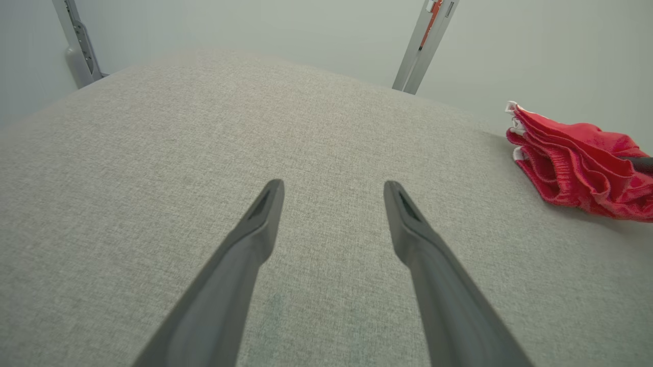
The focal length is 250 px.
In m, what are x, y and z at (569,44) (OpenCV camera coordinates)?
(0.633, -0.336, 0.614)

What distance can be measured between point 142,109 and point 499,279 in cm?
36.2

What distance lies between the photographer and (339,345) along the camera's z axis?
14.2cm

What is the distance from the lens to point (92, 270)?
0.460ft

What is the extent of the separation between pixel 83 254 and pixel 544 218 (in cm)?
37.8

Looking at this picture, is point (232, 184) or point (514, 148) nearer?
point (232, 184)

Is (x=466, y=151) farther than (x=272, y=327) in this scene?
Yes

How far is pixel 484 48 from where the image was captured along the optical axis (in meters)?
0.653

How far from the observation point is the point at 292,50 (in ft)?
2.374

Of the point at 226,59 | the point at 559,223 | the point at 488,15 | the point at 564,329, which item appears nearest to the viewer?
the point at 564,329

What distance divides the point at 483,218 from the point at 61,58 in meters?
0.901

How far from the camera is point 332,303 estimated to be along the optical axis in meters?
0.155

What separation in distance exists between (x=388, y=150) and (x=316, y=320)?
0.184m

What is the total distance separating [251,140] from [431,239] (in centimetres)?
20.4

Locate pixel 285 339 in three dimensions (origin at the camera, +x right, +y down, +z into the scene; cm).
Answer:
(-2.4, 9.6, 13.8)

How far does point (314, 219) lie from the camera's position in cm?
19.0

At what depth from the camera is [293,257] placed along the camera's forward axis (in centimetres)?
16.8

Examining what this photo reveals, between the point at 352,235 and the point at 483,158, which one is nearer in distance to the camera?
the point at 352,235

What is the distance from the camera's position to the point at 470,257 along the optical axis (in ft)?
0.631

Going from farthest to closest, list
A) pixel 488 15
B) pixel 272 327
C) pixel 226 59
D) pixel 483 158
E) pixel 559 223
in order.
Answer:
pixel 488 15 > pixel 226 59 > pixel 483 158 > pixel 559 223 > pixel 272 327

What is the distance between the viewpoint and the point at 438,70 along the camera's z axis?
708mm

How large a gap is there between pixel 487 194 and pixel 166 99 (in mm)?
358

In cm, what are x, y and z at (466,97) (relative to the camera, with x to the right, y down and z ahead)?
(42.2, -23.0, 74.3)
